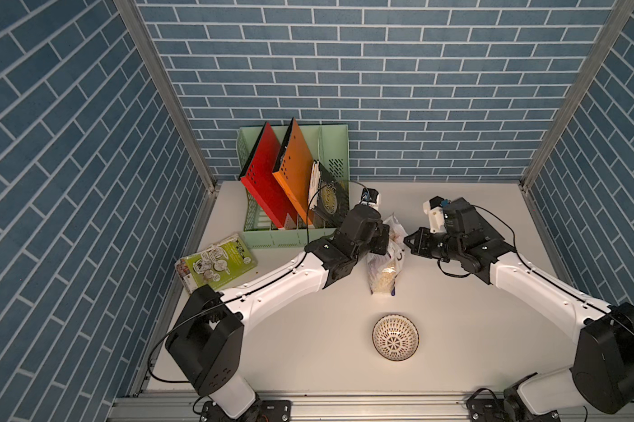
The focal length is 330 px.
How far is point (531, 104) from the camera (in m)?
1.02
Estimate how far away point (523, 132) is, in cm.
111.0
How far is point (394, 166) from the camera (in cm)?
121.5
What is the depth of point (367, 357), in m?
0.85
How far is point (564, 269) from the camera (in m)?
1.06
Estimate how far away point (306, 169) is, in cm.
97.9
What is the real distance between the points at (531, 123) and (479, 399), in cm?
83.2
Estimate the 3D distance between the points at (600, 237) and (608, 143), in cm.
25.1
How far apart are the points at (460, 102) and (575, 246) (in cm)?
56.3
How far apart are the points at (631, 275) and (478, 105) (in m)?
0.60
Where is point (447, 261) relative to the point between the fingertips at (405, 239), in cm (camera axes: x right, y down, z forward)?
7.8, 3.9, -11.3
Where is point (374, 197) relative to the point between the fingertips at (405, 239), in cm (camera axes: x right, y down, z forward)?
-8.8, -10.4, -13.3
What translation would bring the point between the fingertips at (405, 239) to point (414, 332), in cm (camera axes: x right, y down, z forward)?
2.0, 23.2, -2.9
